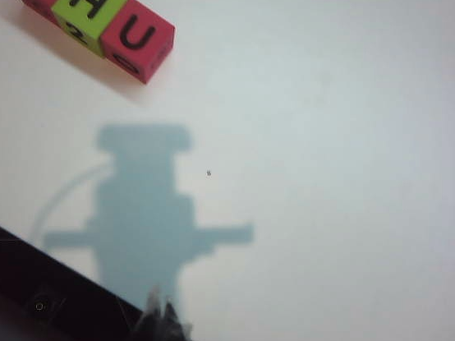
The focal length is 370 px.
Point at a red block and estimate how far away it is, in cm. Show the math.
Location: (138, 39)
Edge pixels: (119, 66), (156, 14)
Size in pixels = √((156 − 119)² + (66 − 14)²) = 64 px
Real size ≈ 6.4 cm
Distance = focal length × real size ÷ size in pixels = 370 × 6.4 ÷ 64 = 37.0 cm
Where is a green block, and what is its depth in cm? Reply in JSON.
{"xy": [90, 2], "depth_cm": 34.7}
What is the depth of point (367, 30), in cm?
42.9
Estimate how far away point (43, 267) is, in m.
0.940
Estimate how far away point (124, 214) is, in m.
0.379
